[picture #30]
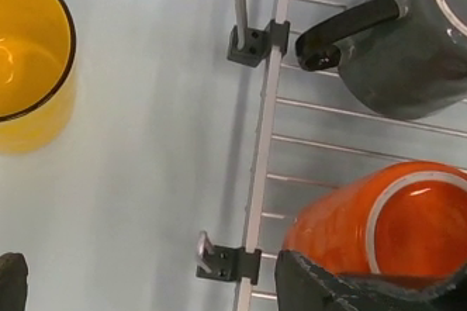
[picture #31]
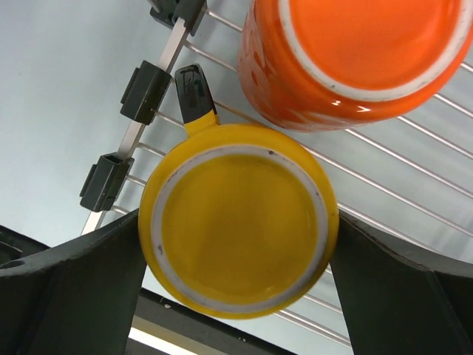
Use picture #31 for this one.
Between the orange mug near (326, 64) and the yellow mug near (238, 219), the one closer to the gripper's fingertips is the yellow mug.
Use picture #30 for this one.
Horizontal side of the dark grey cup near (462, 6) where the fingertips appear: left
